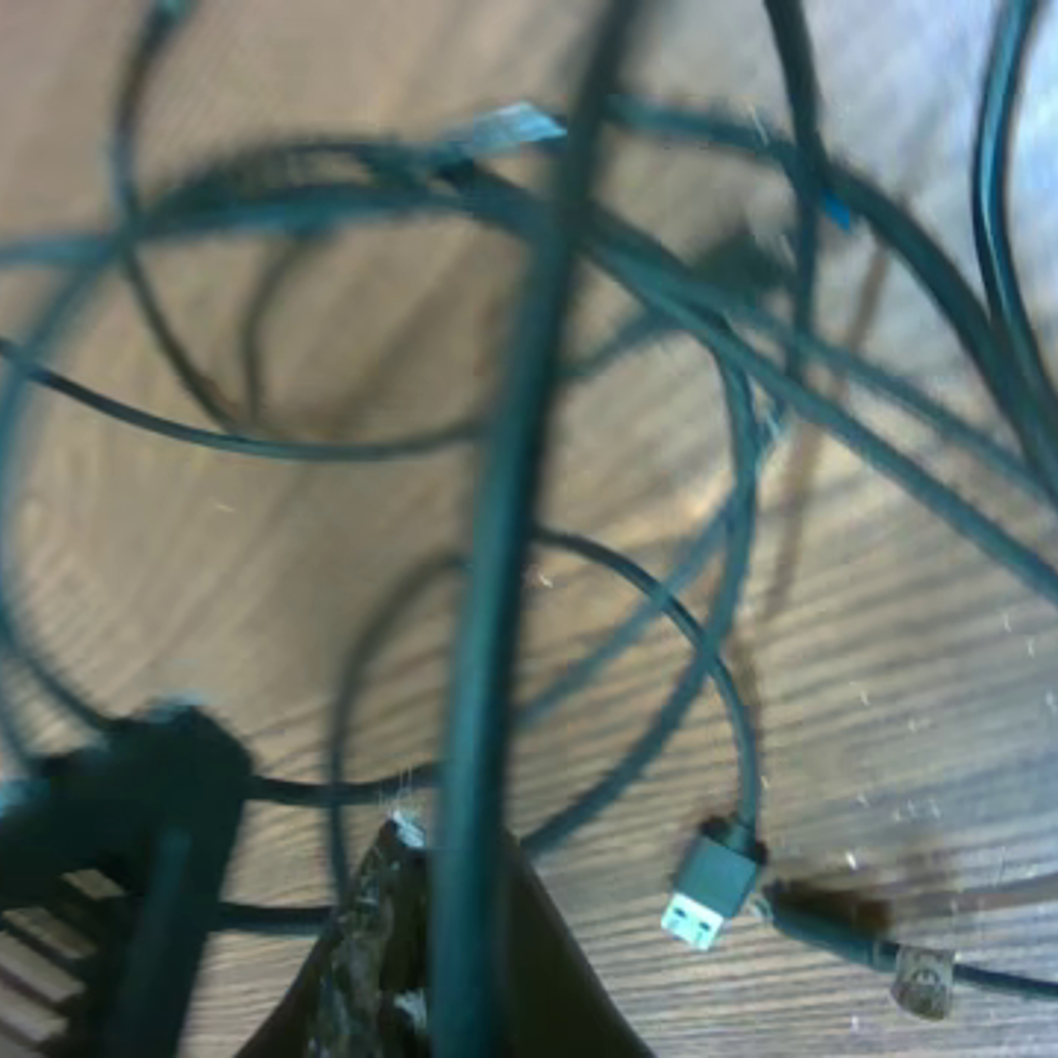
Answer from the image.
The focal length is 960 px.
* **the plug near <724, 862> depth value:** 8.3 inches
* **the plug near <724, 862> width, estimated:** 0.6 inches
